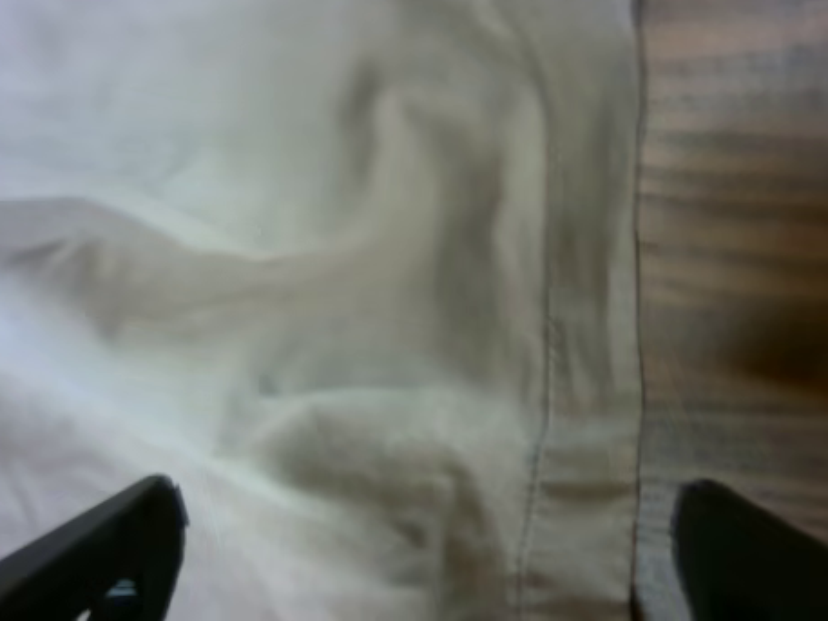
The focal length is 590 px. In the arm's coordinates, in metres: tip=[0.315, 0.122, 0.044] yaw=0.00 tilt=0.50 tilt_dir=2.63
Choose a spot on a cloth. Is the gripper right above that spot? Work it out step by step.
Cloth: pixel (245, 238)
Going straight down, the gripper lands at: (525, 396)
Gap right in the image ≈ -0.086 m
Gap up in the image ≈ 0.035 m
Image right, in the arm's axes = (cos(yaw), sin(yaw)) = (cos(0.00), sin(0.00)) = (1.000, 0.000)
Image up, in the arm's axes = (-sin(yaw), cos(yaw)) = (0.000, 1.000)
Move = gap right * image right + gap up * image up = -0.086 * (1.000, 0.000) + 0.035 * (0.000, 1.000) = (-0.086, 0.035) m
Target = tip + move = (0.315, 0.122) + (-0.086, 0.035) = (0.229, 0.157) m
Distance to move = sqrt((-0.086)^2 + 0.035^2) = 0.093 m
Lined up (within 0.02 m)? 0.093 >= 0.02, so no
